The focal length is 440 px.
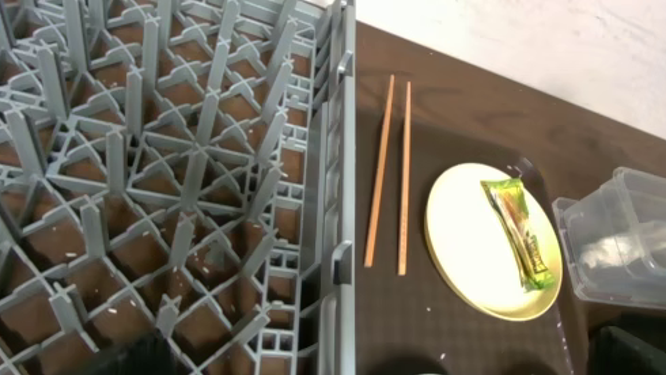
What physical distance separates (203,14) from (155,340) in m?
0.454

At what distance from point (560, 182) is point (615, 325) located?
0.200m

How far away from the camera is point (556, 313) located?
1.562 feet

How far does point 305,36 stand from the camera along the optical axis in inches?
20.34

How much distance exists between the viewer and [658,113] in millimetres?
717

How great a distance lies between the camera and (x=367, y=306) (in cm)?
39.8

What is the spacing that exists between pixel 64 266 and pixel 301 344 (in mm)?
175

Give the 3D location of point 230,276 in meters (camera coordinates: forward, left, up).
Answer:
(0.362, 0.081, -0.072)

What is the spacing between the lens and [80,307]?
0.890 feet

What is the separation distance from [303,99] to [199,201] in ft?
0.548

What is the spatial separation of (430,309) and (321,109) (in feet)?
0.717

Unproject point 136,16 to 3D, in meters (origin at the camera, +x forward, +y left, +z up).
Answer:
(0.438, 0.185, 0.161)

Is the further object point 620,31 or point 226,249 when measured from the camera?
point 620,31

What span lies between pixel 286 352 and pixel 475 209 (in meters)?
0.273

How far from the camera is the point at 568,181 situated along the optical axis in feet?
1.978

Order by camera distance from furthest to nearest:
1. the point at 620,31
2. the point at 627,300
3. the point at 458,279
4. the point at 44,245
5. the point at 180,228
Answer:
the point at 620,31, the point at 627,300, the point at 458,279, the point at 44,245, the point at 180,228

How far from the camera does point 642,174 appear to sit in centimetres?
49.6

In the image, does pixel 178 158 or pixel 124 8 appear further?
pixel 124 8

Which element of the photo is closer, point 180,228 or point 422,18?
point 180,228

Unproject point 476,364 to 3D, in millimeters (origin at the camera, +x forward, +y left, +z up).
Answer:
(409, -138, -170)

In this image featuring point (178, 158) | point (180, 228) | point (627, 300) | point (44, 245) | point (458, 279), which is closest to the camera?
point (180, 228)

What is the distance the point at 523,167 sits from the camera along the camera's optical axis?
569 millimetres

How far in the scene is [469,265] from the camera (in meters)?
0.459
